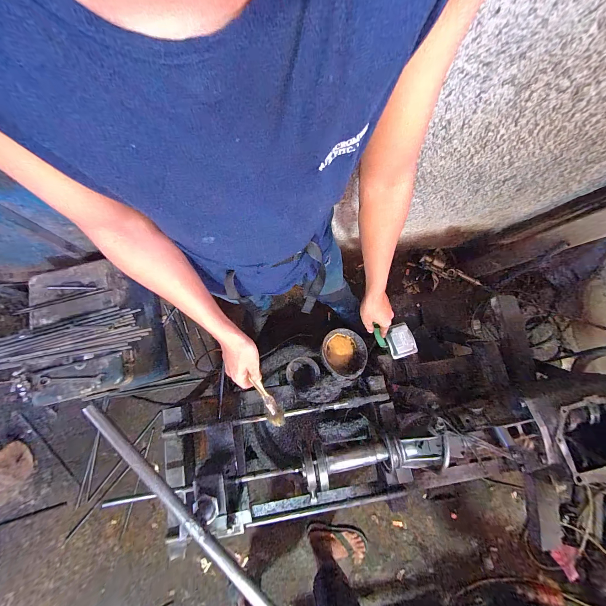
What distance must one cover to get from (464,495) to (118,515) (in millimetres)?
1563

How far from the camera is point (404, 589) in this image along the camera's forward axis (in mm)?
1123

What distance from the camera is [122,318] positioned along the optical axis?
949 mm

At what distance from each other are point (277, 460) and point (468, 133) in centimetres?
128.6

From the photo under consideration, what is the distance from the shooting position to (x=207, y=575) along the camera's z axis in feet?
3.829

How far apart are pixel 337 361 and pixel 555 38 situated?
80.1 centimetres

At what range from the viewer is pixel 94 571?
1.110m

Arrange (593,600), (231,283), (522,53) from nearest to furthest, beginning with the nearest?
(231,283) < (522,53) < (593,600)

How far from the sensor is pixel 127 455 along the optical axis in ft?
1.307

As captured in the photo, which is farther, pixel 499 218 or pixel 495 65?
pixel 499 218

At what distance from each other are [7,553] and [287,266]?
5.895 feet

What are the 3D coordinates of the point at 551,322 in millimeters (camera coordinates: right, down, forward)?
(1280, 103, 1342)

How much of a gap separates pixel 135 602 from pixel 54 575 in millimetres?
366

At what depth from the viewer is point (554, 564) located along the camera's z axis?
1123 mm

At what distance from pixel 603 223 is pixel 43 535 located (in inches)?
105.10

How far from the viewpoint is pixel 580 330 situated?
1.235 meters

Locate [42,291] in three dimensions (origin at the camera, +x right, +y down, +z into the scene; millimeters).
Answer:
(-965, -39, 972)

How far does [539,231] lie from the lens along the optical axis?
1.228 m

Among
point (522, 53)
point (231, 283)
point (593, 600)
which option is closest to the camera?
point (231, 283)

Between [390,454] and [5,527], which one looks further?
[5,527]

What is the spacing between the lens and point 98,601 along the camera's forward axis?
1.099 metres

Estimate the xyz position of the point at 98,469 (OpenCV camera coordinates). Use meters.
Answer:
(-0.934, 0.760, 1.196)

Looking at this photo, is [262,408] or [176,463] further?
[262,408]
